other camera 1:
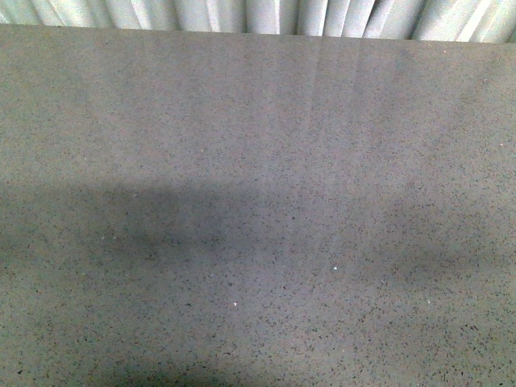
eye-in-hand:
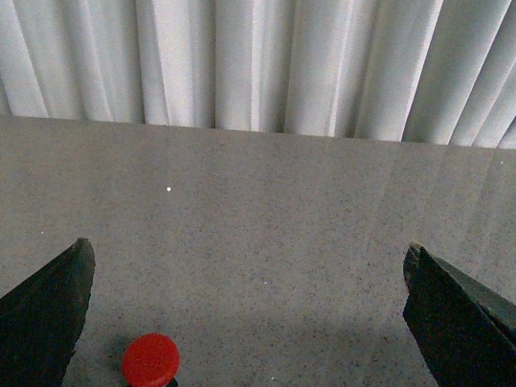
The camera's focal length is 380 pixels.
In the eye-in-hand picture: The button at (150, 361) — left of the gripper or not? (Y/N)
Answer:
Y
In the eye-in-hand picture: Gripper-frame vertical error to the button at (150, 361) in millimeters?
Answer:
down 160
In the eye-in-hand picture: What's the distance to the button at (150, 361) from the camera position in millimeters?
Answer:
247
